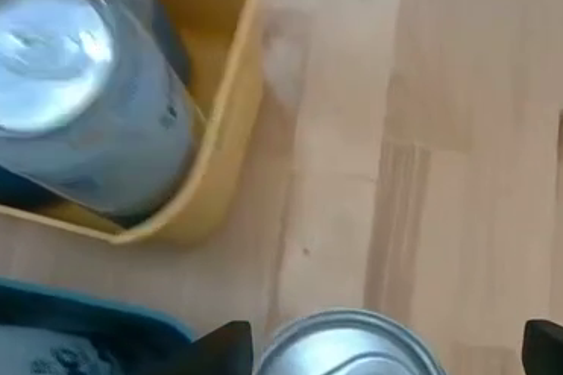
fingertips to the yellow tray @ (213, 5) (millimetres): 220
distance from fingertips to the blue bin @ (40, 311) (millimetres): 161
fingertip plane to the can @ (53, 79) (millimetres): 56
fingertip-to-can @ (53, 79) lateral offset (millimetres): 98 to the left
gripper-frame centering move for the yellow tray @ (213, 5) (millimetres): 81 to the left / 92 up
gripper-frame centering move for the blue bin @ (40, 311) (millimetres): 135 to the left / 32 down
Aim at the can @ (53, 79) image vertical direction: up
